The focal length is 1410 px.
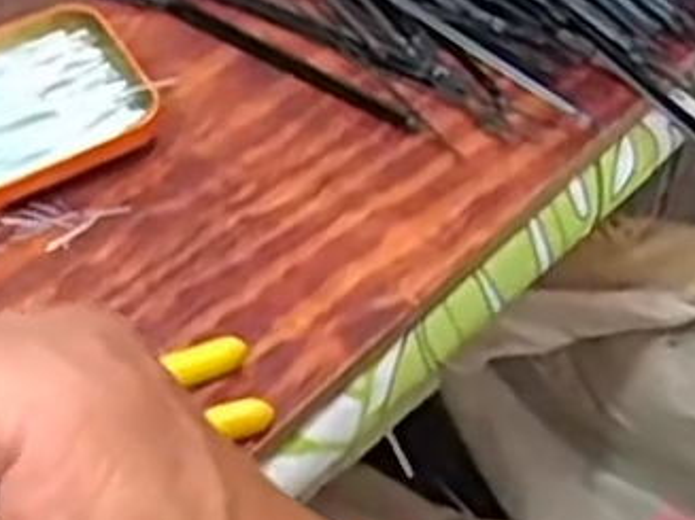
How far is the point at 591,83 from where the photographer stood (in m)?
0.574

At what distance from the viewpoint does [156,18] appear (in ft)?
1.941

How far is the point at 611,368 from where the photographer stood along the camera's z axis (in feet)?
2.619

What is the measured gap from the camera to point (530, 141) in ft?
1.838

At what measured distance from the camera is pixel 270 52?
1.886 feet

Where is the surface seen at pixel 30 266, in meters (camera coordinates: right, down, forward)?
(-0.115, 0.002, 0.520)

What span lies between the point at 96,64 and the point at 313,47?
8.8 centimetres

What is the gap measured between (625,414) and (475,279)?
11.71 inches

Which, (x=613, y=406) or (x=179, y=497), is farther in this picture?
(x=613, y=406)

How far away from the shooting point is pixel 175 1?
595 mm

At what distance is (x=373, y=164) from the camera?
1.794ft

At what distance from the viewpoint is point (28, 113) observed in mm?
549

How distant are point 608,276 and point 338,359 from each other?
338 mm

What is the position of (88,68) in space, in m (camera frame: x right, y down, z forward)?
(-0.103, -0.076, 0.563)

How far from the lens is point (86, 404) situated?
0.815 feet

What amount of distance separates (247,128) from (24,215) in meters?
0.092

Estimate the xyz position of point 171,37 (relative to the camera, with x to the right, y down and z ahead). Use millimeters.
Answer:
(-73, -93, 587)

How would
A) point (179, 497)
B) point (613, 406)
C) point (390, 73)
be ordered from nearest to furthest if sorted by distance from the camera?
point (179, 497) < point (390, 73) < point (613, 406)

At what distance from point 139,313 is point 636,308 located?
31.9cm

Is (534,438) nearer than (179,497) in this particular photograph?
No

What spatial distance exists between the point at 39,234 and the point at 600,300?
13.10 inches

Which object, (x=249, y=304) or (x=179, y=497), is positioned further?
(x=249, y=304)

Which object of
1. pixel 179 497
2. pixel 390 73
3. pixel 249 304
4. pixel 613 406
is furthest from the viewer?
pixel 613 406
